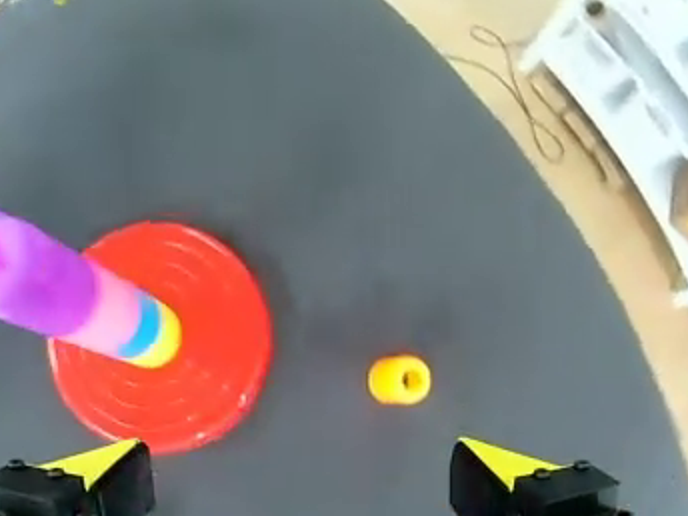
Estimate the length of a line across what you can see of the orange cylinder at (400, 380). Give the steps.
True span ≈ 3.3 cm
Edges: (400, 355), (400, 405)
Span in the image = 405 - 355 = 50 px
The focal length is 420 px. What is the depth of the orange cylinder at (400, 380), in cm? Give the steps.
Distance = focal length * true span / span in the image = 420 * 3.3 / 50 = 27.7 cm
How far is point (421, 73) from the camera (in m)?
0.369
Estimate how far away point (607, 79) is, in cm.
104.0
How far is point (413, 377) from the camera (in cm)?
26.7
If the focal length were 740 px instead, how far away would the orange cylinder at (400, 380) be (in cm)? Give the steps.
Distance = focal length * true span / span in the image = 740 * 3.3 / 50 = 48.8 cm
